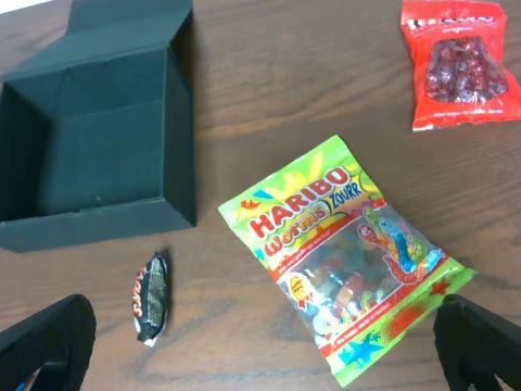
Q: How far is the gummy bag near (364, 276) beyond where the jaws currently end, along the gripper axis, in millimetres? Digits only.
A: 167
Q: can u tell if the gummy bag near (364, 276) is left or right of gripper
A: right
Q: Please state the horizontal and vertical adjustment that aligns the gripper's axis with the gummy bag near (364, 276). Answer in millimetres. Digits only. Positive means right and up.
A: 83, -113
